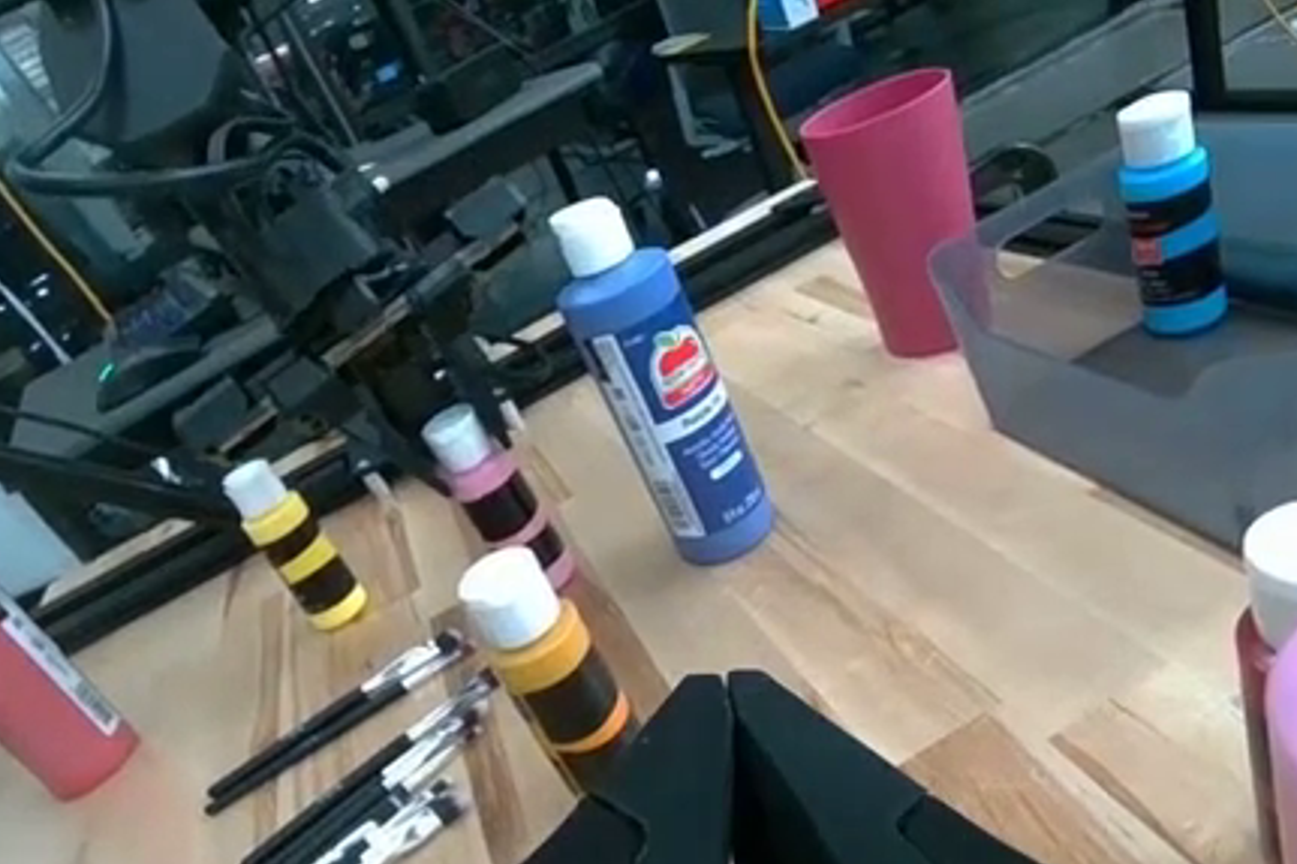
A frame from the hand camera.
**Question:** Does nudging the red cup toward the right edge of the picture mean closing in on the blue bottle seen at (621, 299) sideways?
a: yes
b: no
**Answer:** b

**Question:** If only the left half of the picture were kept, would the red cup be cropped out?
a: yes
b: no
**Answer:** a

